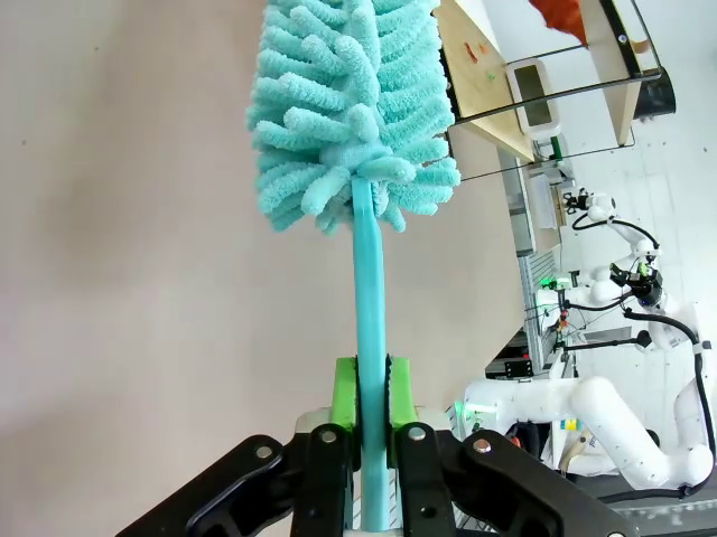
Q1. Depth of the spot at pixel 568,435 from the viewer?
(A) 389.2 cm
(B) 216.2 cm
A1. (B) 216.2 cm

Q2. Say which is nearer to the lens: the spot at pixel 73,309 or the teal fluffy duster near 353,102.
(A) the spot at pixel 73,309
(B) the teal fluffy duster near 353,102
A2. (B) the teal fluffy duster near 353,102

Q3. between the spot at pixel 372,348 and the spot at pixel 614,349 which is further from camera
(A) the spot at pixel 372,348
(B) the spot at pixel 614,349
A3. (B) the spot at pixel 614,349

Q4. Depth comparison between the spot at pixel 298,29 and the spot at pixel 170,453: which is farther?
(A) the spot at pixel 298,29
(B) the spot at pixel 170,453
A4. (B) the spot at pixel 170,453

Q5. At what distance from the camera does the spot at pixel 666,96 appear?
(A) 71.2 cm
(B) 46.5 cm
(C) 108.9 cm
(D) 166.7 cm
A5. (B) 46.5 cm

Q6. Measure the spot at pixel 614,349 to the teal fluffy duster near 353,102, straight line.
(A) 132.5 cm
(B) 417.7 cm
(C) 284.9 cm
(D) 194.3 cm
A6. (B) 417.7 cm

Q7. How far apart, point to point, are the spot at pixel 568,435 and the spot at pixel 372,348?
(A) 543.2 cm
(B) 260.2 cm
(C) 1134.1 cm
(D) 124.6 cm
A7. (B) 260.2 cm

